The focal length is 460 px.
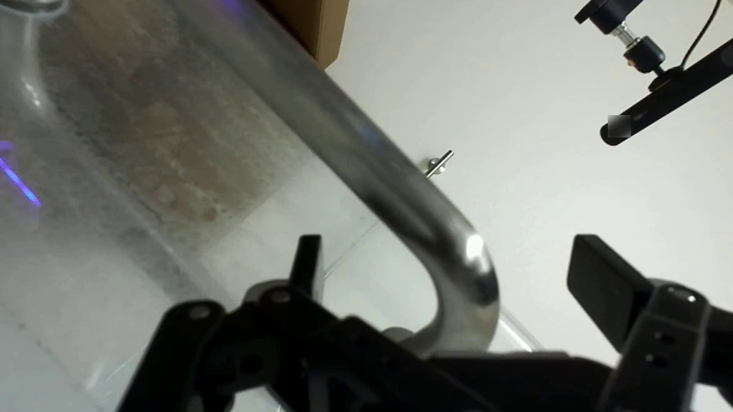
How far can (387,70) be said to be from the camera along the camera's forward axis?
1328mm

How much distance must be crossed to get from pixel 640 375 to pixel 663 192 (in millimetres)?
1476

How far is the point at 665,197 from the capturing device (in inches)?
52.07

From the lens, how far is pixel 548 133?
52.65 inches

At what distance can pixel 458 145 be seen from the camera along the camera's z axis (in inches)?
52.90

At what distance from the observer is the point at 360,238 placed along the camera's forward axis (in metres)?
1.315

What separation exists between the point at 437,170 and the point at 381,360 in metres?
1.276

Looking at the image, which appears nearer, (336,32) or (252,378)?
(252,378)

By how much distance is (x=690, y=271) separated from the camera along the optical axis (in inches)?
52.30

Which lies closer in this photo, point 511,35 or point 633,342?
point 633,342

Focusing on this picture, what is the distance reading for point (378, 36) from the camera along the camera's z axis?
4.338 feet

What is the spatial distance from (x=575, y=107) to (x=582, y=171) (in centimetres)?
18.7

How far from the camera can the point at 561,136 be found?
4.383ft

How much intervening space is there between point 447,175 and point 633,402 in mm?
1294

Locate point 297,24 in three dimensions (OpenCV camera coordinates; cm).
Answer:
(-14.6, -38.5, 97.3)

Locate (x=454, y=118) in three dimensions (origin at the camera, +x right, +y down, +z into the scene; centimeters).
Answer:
(25.4, -25.5, 134.0)
